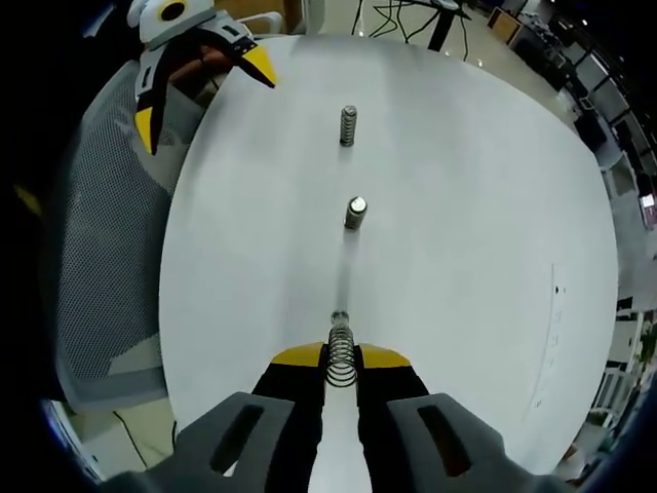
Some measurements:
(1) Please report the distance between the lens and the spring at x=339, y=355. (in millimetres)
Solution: 114
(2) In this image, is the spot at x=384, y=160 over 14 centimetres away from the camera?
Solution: yes
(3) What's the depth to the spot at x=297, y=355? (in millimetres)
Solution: 92
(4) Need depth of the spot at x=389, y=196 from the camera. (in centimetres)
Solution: 22.4
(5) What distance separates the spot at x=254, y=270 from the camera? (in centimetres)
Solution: 20.9
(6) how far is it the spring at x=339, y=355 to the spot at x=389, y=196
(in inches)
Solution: 6.7
